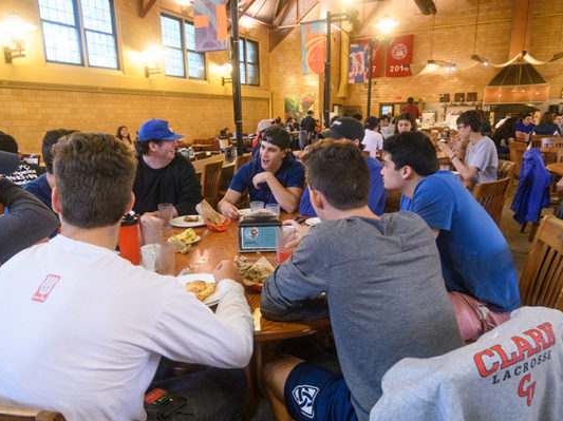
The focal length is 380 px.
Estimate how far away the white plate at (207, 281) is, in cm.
157.5
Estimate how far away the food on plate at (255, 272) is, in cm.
161.4
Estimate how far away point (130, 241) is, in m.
1.686
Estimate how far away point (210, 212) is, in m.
2.406
